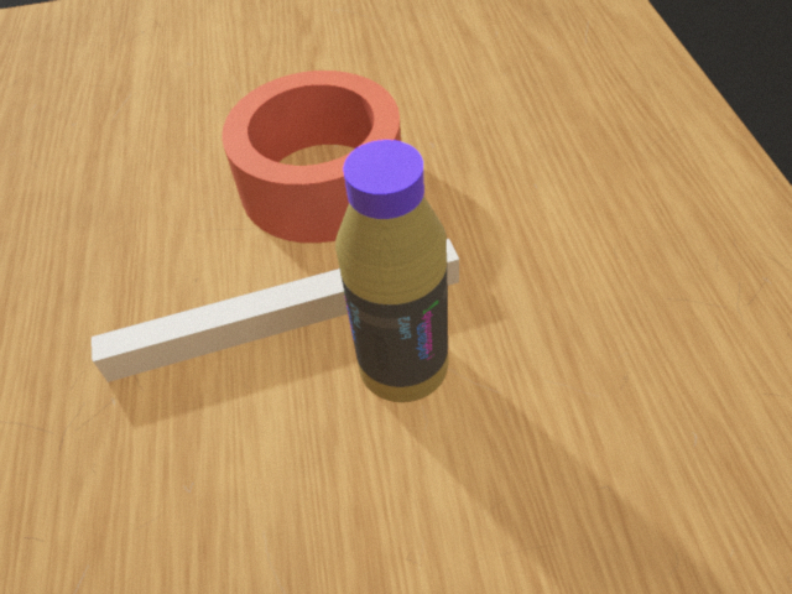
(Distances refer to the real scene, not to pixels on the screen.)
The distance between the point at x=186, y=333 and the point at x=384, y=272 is 14 cm.
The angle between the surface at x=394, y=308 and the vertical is 0 degrees.
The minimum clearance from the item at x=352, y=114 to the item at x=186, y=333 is 4 cm.
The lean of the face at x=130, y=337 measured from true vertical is 90 degrees.
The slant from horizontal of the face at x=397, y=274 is 69 degrees.
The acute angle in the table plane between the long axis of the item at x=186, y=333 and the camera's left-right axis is 17 degrees.
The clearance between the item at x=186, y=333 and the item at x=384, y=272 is 2 cm.
